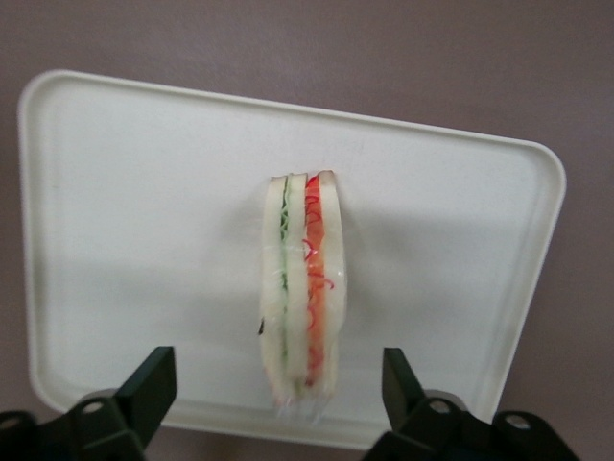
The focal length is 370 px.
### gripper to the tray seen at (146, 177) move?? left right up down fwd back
Left: 4.1 inches, up: 3.0 inches and forward: 4.7 inches.

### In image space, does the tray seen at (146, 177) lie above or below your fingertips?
Above.

